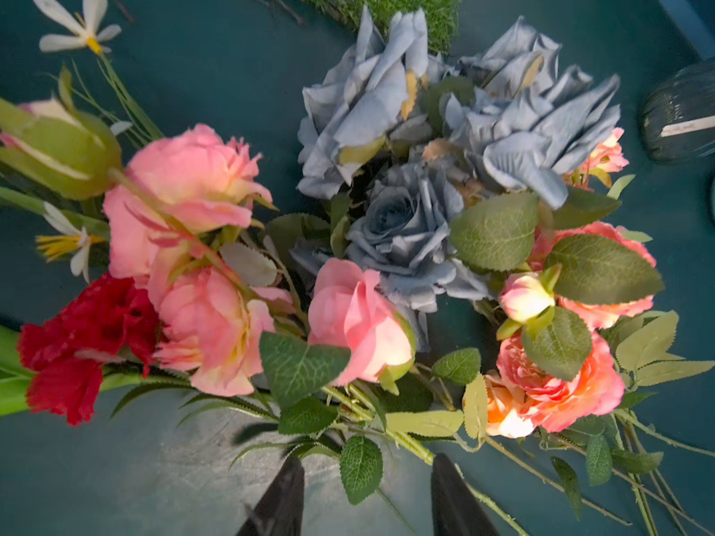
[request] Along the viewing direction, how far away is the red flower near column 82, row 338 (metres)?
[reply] Looking through the camera, the red flower near column 82, row 338 is about 0.113 metres away.
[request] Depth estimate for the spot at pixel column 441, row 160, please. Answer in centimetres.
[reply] The distance from the camera to the spot at pixel column 441, row 160 is 16.0 centimetres.
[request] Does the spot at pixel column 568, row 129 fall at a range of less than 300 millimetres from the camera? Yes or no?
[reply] Yes.
